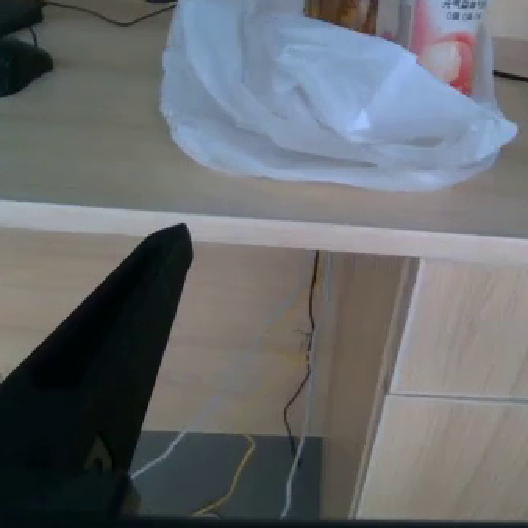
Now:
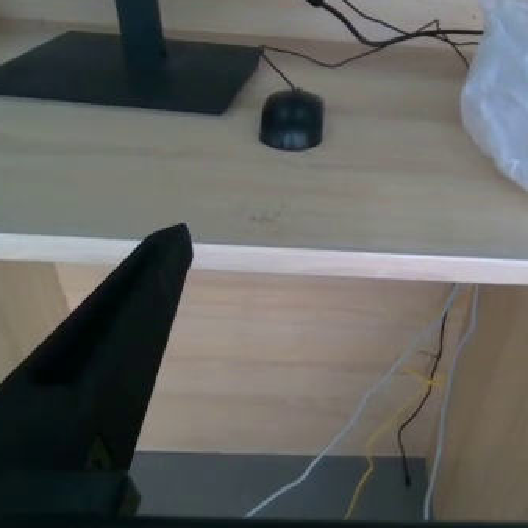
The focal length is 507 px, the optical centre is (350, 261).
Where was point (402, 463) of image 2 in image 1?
[289, 442]
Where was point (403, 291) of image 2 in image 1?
[263, 265]
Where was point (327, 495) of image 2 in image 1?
[205, 470]
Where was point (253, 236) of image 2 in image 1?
out of view
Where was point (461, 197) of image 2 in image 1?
[109, 147]
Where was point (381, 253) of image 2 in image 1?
out of view
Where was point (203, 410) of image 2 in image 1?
hidden
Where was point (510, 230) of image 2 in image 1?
[126, 178]
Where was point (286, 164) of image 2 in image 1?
out of view
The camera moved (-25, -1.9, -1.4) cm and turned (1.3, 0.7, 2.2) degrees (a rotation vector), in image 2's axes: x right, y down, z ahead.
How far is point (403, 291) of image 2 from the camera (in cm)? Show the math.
Match in image 1: (263, 265)
Lens distortion: small
Corrected for the turn = (263, 265) rotated by (-1.3, -0.7, -2.2) degrees = (257, 280)
Shift in x = 257 − 403 = -146 px
Pixels from centre = 257 − 350 = -93 px
Depth = (focal length × move right − pixels from centre × move ahead) / shift = (507 × (-25) − (-93) × (-1.4)) / (-146) = (-12675 − 130.2) / (-146) = -12805.2 / (-146) = 87.7 cm
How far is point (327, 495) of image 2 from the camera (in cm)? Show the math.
Match in image 1: (205, 470)
Lens distortion: small
Corrected for the turn = (205, 470) rotated by (-1.3, -0.7, -2.2) degrees = (205, 490)
Shift in x = 205 − 327 = -122 px
Pixels from centre = 205 − 350 = -145 px
Depth = (focal length × move right − pixels from centre × move ahead) / shift = (507 × (-25) − (-145) × (-1.4)) / (-122) = (-12675 − 203) / (-122) = -12878 / (-122) = 105.6 cm
